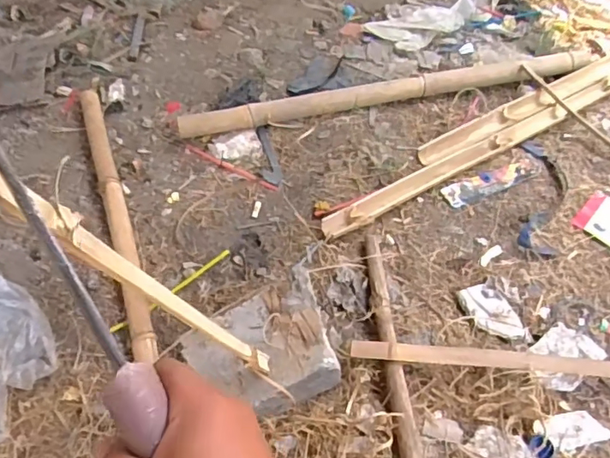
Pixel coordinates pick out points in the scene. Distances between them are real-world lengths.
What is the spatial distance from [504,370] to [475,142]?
0.482 meters

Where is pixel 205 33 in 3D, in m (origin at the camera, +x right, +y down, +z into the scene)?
(-0.243, -0.474, 1.329)

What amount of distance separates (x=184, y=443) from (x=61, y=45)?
1322mm

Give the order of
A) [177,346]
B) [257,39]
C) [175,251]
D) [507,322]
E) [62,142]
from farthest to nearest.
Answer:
[257,39] → [62,142] → [175,251] → [507,322] → [177,346]

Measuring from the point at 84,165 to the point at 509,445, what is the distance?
0.909 m

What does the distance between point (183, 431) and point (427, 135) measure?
0.943 m

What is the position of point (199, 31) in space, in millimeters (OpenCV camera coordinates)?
(-260, -485, 1342)

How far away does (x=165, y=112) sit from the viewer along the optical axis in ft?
3.864

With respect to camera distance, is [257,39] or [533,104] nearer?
[533,104]

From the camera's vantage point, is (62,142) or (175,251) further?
(62,142)

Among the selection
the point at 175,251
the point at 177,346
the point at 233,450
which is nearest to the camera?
the point at 233,450

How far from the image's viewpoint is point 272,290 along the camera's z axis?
2.584ft

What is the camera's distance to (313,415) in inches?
29.89

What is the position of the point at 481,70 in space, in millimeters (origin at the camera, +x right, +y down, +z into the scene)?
(382, -341, 1176)

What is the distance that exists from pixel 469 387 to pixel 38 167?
0.887 meters

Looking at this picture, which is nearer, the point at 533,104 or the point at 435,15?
the point at 533,104

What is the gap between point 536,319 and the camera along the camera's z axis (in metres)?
0.852

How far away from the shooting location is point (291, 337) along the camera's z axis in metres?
0.746

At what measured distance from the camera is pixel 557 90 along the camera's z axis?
1.161 metres

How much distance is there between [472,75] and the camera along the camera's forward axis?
1.153 meters

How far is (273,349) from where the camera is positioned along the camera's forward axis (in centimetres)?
74.0

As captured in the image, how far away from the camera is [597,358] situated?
2.636ft

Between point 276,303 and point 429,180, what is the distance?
0.421m
